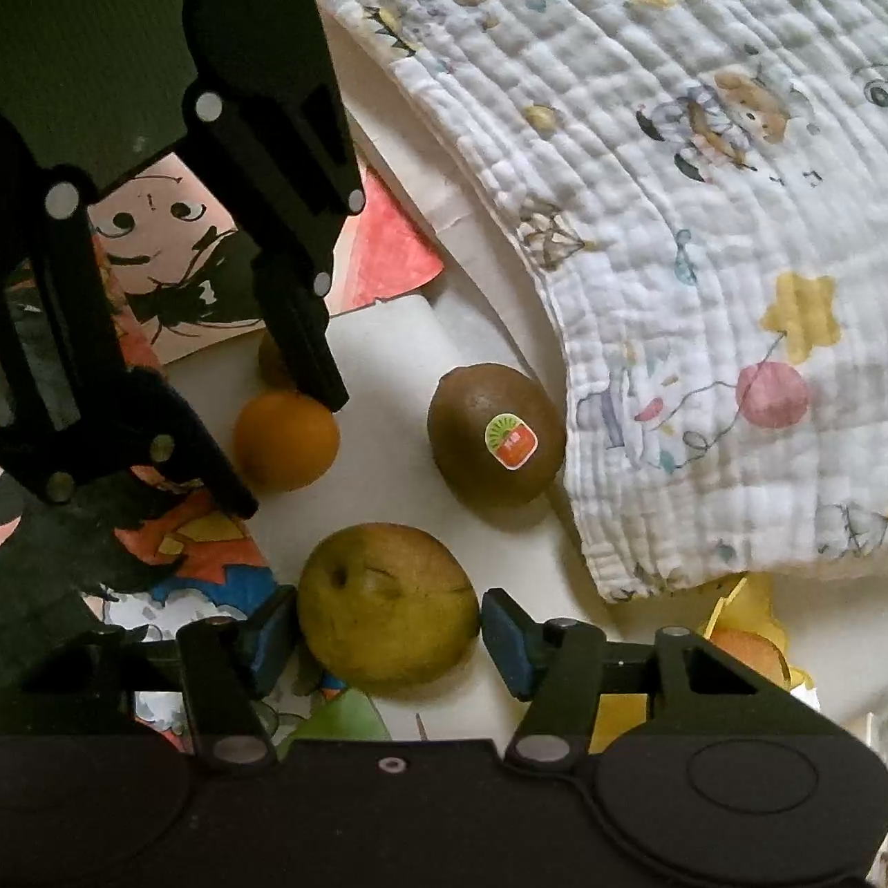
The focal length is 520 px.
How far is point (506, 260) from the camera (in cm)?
22.1
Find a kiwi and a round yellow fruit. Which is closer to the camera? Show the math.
Kiwi: pixel (495, 428), depth ≈ 20.0 cm
Round yellow fruit: pixel (388, 606), depth ≈ 13.6 cm
Compare the depths: 13.6 < 20.0
Closer: round yellow fruit
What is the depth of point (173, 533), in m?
0.150
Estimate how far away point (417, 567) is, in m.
0.143
